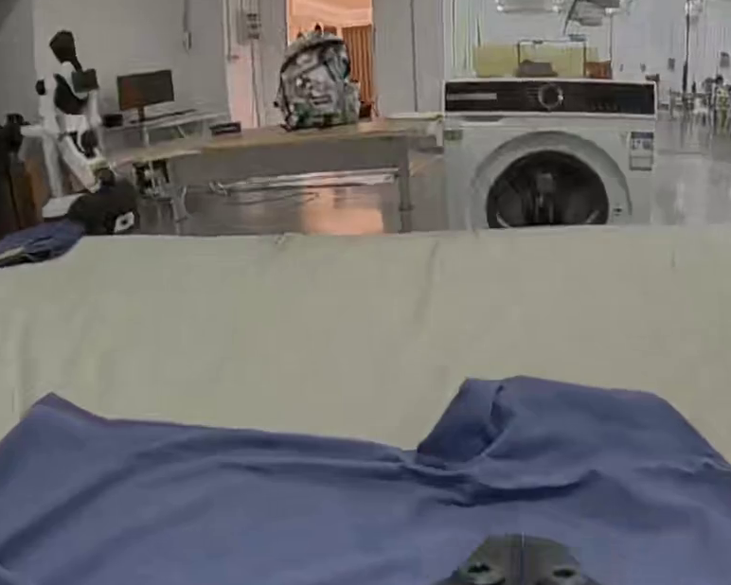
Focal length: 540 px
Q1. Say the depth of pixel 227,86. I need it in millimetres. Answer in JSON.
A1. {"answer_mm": 6039}

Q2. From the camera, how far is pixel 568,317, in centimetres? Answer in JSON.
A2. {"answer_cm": 57.9}

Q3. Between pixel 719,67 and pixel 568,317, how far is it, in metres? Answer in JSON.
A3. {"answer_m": 7.443}

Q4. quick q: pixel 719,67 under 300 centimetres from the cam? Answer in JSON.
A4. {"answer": false}

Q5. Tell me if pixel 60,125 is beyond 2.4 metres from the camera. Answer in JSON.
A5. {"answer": true}

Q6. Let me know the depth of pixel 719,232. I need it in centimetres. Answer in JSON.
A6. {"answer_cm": 80.7}

